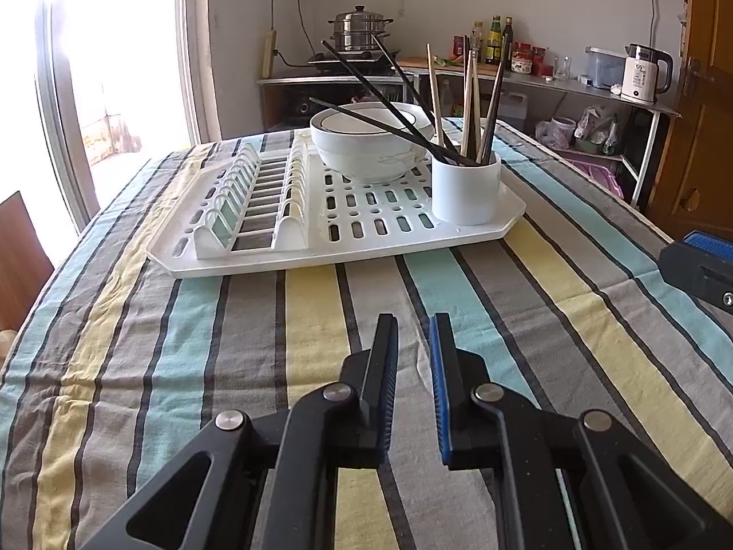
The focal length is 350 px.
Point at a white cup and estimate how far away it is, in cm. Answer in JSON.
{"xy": [464, 192], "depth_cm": 32.1}
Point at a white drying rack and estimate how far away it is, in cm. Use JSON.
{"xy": [270, 210], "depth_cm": 36.5}
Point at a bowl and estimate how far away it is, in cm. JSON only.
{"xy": [356, 148], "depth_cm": 36.3}
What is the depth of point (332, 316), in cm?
24.9
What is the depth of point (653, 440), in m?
0.16
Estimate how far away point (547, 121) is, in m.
1.66
